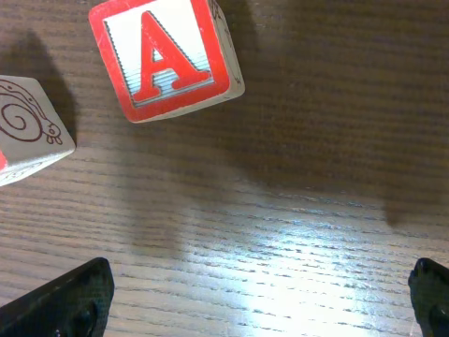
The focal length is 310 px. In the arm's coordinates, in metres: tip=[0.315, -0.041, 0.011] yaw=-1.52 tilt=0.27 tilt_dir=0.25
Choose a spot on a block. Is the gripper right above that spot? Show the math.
Block: pixel (164, 37)
Where the gripper would land: (259, 244)
Gap right in the picture ~ -0.023 m
Gap up in the picture ~ 0.068 m
Picture right, in the arm's axes = (cos(yaw), sin(yaw)) = (cos(-1.52), sin(-1.52)) = (0.051, -0.999)
Picture up, in the arm's axes = (-sin(yaw), cos(yaw)) = (0.999, 0.051)
Move = gap right * picture right + gap up * picture up = -0.023 * (0.051, -0.999) + 0.068 * (0.999, 0.051) = (0.067, 0.026) m
New position = tip + move = (0.315, -0.041) + (0.067, 0.026) = (0.382, -0.015) m
Length of the move = sqrt(0.067**2 + 0.026**2) = 0.072 m
Lined up (within 0.02 m)? 0.072 >= 0.02, so no
